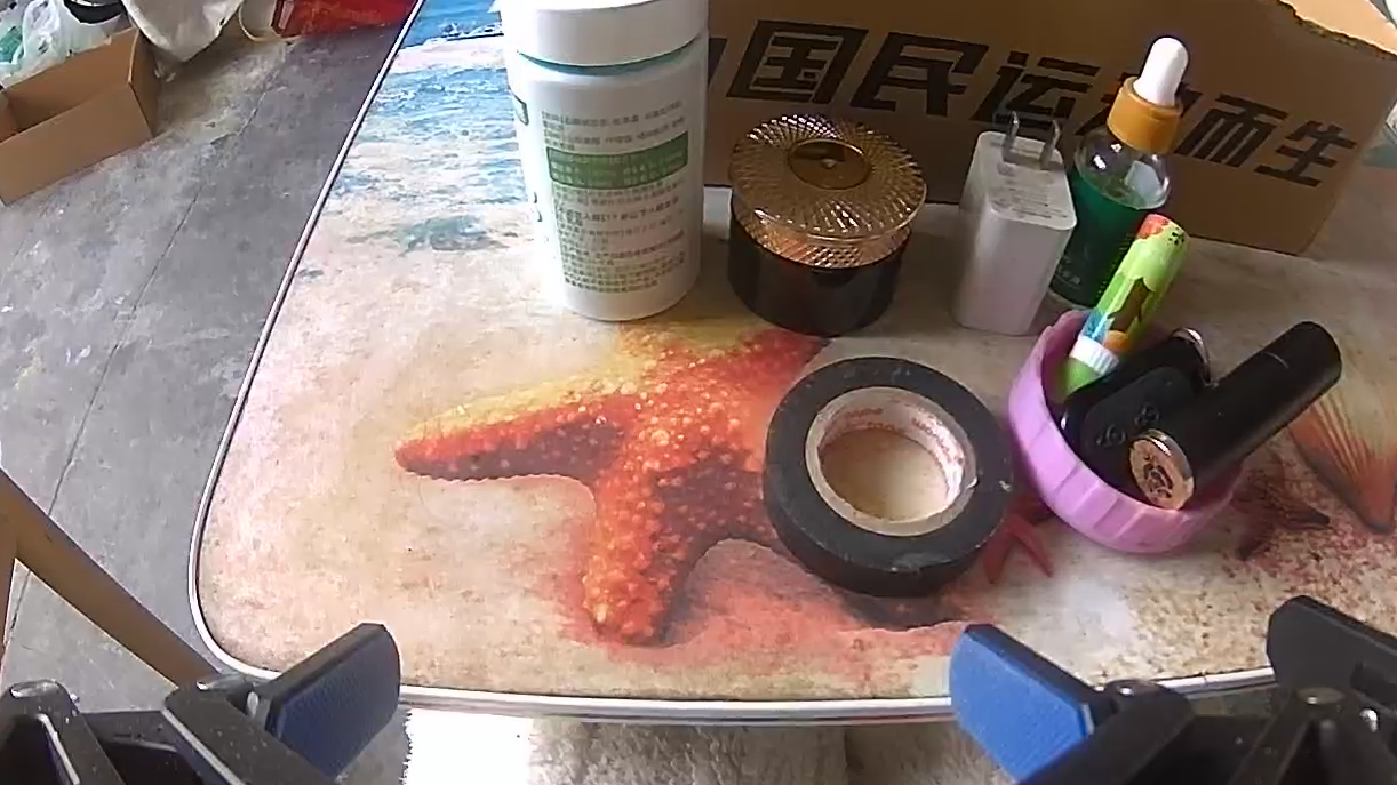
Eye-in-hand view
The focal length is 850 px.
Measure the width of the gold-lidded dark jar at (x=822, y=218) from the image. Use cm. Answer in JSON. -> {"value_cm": 5.4}
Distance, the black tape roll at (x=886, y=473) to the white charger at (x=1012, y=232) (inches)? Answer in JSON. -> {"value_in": 3.1}
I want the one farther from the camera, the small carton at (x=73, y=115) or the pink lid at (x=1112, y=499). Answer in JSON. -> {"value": "small carton"}
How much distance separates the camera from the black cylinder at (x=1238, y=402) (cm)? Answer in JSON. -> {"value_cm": 19.7}
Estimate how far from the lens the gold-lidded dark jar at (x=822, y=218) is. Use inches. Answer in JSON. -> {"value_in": 9.1}
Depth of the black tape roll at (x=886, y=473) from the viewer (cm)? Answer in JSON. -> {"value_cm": 23.0}
